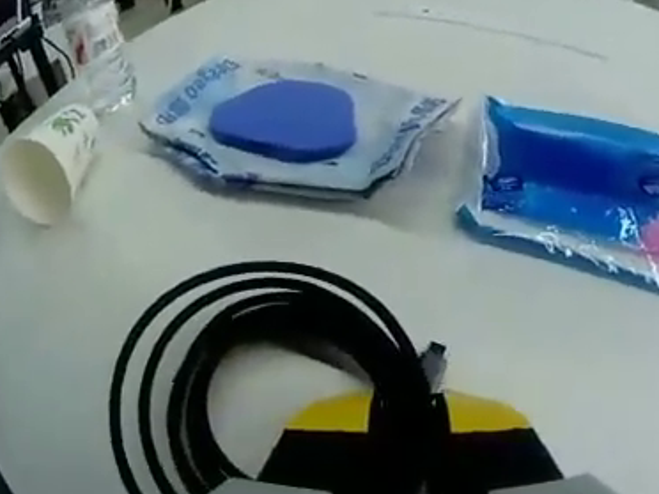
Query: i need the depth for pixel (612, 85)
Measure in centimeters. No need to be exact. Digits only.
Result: 25
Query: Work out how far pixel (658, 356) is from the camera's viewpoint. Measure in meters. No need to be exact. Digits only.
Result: 0.11
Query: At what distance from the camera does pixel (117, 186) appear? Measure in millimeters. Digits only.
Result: 243
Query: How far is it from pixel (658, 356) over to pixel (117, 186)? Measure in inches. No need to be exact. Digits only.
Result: 13
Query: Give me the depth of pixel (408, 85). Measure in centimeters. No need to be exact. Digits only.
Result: 27
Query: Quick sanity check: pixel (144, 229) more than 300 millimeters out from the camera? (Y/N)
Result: N
